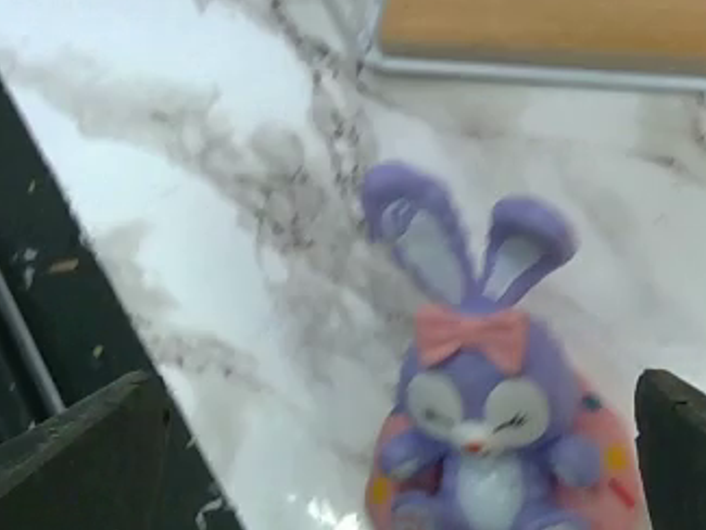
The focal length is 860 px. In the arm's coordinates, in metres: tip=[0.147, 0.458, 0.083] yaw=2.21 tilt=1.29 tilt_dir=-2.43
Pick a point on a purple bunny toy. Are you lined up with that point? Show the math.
Purple bunny toy: at (485, 387)
Spot straight below the gripper: (434, 431)
Gap right in the picture ~ 0.012 m
Gap up in the picture ~ 0.006 m
Picture right, in the arm's axes = (cos(yaw), sin(yaw)) = (cos(2.21), sin(2.21)) = (-0.597, 0.803)
Picture up, in the arm's axes = (-sin(yaw), cos(yaw)) = (-0.803, -0.597)
Move = gap right * picture right + gap up * picture up = 0.012 * (-0.597, 0.803) + 0.006 * (-0.803, -0.597) = (-0.012, 0.006) m
New position = tip + move = (0.147, 0.458) + (-0.012, 0.006) = (0.135, 0.464) m
Length of the move = sqrt((-0.012)**2 + 0.006**2) = 0.013 m
Lined up (within 0.02 m)? 0.013 < 0.02, so yes
